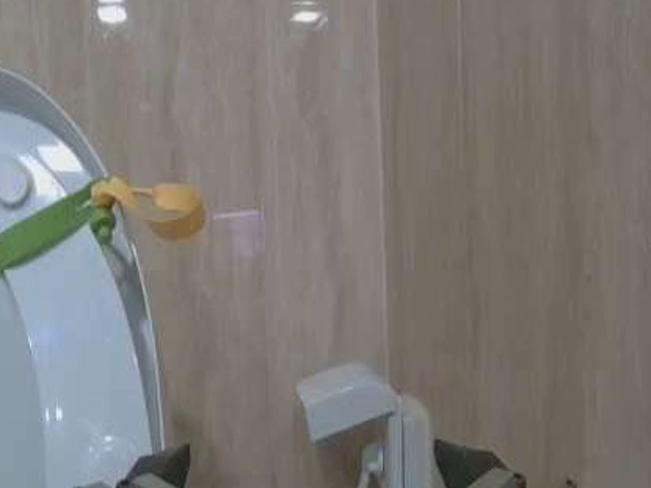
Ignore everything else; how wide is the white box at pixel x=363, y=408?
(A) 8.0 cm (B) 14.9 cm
A
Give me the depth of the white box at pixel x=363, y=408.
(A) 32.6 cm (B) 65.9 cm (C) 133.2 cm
B
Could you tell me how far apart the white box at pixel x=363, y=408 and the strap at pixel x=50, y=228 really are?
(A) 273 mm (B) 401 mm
B
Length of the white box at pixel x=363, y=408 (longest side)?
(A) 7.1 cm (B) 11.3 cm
B
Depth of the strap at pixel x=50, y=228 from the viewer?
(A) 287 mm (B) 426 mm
B
